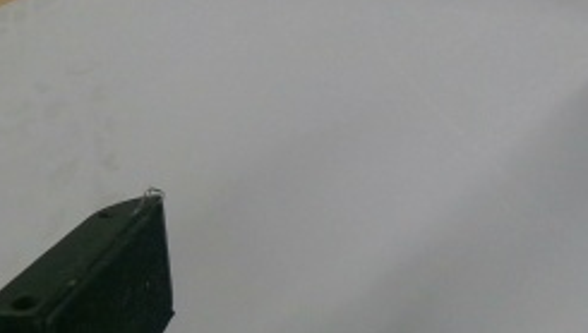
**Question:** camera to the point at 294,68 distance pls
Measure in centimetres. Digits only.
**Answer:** 24.9

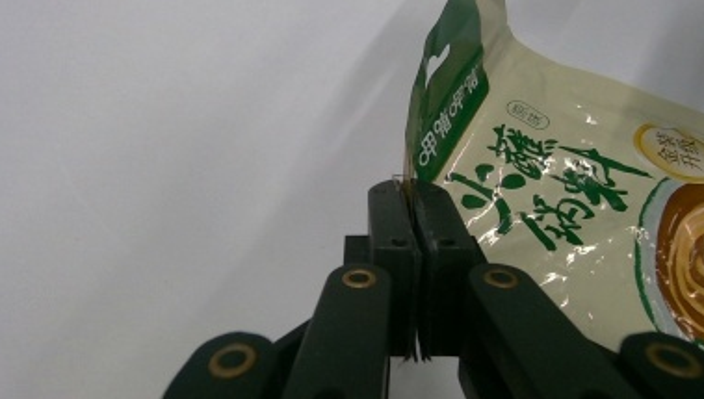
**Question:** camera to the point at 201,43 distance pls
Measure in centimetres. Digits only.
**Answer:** 18.0

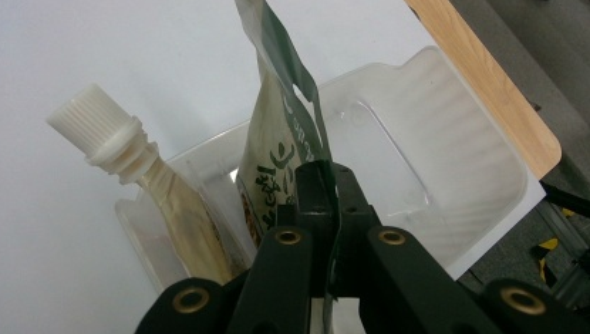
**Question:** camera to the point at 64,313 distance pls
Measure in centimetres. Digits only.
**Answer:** 20.3

